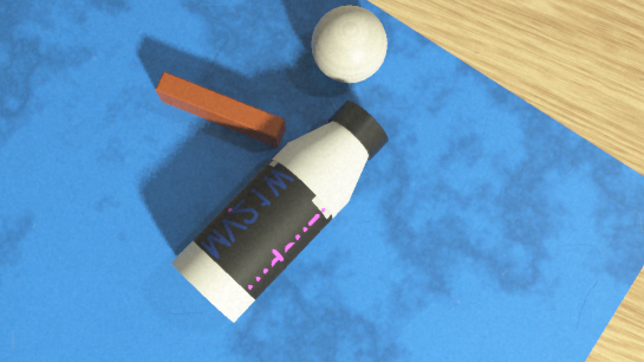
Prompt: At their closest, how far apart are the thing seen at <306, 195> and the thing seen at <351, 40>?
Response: about 0.013 metres

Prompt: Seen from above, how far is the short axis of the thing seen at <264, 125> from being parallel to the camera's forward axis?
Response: about 22 deg

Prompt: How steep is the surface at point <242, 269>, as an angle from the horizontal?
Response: about 25 deg

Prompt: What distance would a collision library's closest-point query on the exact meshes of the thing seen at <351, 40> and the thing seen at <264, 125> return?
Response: about 0.033 metres

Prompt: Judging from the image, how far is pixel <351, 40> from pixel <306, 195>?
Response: about 0.083 metres

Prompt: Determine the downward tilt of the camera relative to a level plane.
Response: about 77 deg

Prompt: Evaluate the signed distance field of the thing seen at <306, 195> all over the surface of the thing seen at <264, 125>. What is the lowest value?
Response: about 0.007 metres

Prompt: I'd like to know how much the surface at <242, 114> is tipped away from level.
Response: about 0 deg

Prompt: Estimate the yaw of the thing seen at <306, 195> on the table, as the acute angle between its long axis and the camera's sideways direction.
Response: about 47 deg

